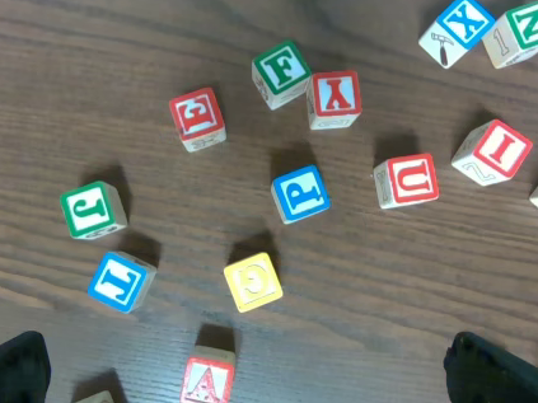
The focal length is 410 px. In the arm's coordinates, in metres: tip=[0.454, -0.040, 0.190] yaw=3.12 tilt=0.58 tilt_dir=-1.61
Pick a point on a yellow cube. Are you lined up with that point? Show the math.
Yellow cube: pixel (249, 273)
Spot straight below the gripper: (237, 295)
Error right in the image ≈ 0.008 m
Error up in the image ≈ 0.013 m
Image right, in the arm's axes = (cos(yaw), sin(yaw)) = (cos(3.12), sin(3.12)) = (-1.000, 0.022)
Image up, in the arm's axes = (-sin(yaw), cos(yaw)) = (-0.022, -1.000)
Move = error right × image right + error up × image up = 0.008 × (-1.000, 0.022) + 0.013 × (-0.022, -1.000) = (-0.008, -0.013) m
New position = tip + move = (0.454, -0.040) + (-0.008, -0.013) = (0.446, -0.053) m
Length of the move = √((-0.008)² + (-0.013)²) = 0.015 m
Lined up (within 0.02 m)? 0.015 < 0.02, so yes
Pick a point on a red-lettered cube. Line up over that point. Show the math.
Red-lettered cube: pixel (193, 107)
Spot straight below the gripper: (237, 295)
Error right in the image ≈ -0.030 m
Error up in the image ≈ 0.121 m
Image right, in the arm's axes = (cos(yaw), sin(yaw)) = (cos(3.12), sin(3.12)) = (-1.000, 0.022)
Image up, in the arm's axes = (-sin(yaw), cos(yaw)) = (-0.022, -1.000)
Move = error right × image right + error up × image up = -0.030 × (-1.000, 0.022) + 0.121 × (-0.022, -1.000) = (0.027, -0.122) m
New position = tip + move = (0.454, -0.040) + (0.027, -0.122) = (0.481, -0.162) m
Length of the move = √(0.027² + (-0.122)²) = 0.125 m
Lined up to begin with (within 0.02 m)? 0.125 ≥ 0.02, so no
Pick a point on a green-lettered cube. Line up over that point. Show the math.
Green-lettered cube: pixel (92, 202)
Spot straight below the gripper: (237, 295)
Error right in the image ≈ -0.094 m
Error up in the image ≈ 0.058 m
Image right, in the arm's axes = (cos(yaw), sin(yaw)) = (cos(3.12), sin(3.12)) = (-1.000, 0.022)
Image up, in the arm's axes = (-sin(yaw), cos(yaw)) = (-0.022, -1.000)
Move = error right × image right + error up × image up = -0.094 × (-1.000, 0.022) + 0.058 × (-0.022, -1.000) = (0.093, -0.060) m
New position = tip + move = (0.454, -0.040) + (0.093, -0.060) = (0.547, -0.100) m
Length of the move = √(0.093² + (-0.060)²) = 0.111 m
Lined up to begin with (within 0.02 m)? 0.111 ≥ 0.02, so no
